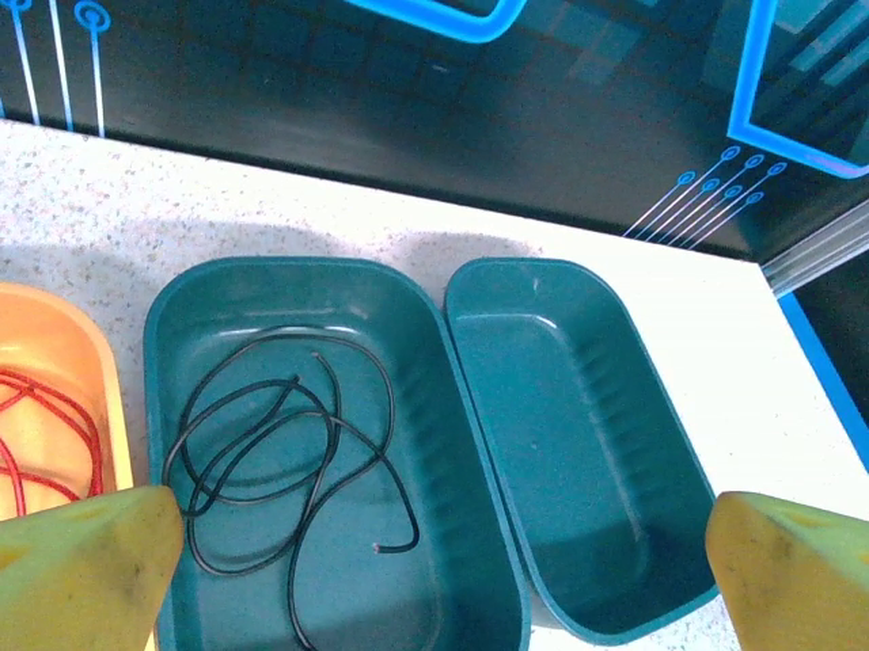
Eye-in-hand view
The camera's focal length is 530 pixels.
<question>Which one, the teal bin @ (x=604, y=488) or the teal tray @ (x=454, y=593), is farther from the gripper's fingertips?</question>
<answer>the teal bin</answer>
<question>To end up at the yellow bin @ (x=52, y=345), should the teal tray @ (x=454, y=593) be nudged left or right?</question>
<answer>left</answer>
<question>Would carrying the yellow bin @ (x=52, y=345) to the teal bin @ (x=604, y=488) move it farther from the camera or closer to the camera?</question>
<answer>farther</answer>
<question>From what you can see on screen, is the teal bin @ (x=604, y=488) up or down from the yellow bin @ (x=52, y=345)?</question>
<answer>down</answer>
